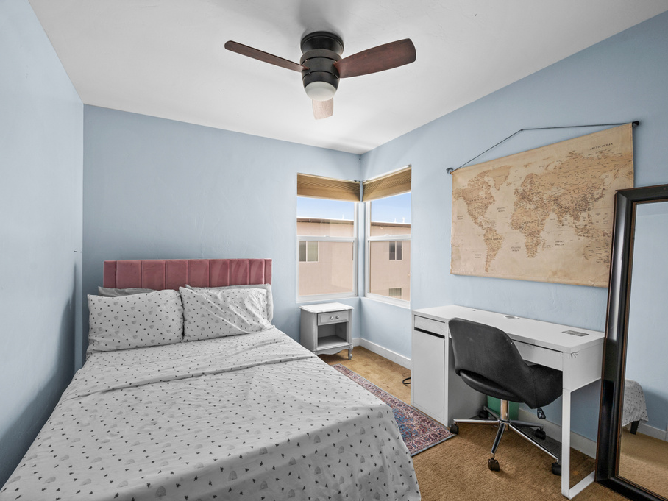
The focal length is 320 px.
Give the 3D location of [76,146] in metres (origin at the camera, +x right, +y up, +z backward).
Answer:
(-2.08, 0.83, -2.47)

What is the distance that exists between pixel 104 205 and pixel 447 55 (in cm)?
304

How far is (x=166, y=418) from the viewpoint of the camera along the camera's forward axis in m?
1.39

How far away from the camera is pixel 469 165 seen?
111 inches

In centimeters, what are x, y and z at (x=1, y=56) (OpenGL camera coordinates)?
(-147, 86, -135)

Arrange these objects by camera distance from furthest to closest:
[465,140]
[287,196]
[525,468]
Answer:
[287,196]
[465,140]
[525,468]

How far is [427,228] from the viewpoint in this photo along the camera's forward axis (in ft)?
10.7

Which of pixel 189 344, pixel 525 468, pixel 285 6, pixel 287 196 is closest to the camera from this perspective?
pixel 285 6

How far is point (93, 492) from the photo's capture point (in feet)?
3.11

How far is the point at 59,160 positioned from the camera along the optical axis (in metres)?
2.05

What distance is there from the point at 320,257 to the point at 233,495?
3.10 meters

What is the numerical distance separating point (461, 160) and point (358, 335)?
2.51 meters

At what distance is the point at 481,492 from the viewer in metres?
1.74

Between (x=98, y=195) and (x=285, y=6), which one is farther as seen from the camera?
(x=98, y=195)

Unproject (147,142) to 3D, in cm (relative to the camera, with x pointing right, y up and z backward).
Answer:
(-179, 104, -297)

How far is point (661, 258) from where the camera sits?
1.70 meters

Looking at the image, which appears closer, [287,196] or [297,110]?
[297,110]

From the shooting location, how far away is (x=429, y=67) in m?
2.22

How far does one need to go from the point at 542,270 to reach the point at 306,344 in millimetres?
2445

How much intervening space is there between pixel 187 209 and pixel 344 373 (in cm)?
234

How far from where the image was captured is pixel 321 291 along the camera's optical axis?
162 inches

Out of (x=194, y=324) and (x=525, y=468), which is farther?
(x=194, y=324)

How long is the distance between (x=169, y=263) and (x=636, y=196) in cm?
342
